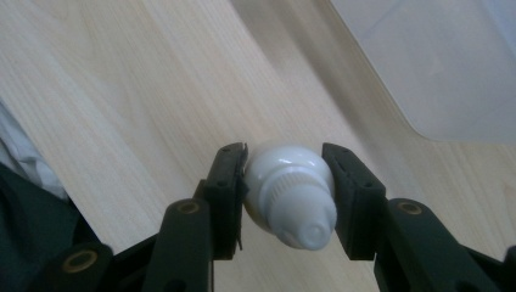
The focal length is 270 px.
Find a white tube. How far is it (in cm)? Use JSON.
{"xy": [290, 198], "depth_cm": 7.1}
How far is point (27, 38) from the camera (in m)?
0.171
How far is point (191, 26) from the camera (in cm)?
17.4
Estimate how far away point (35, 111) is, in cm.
17.3
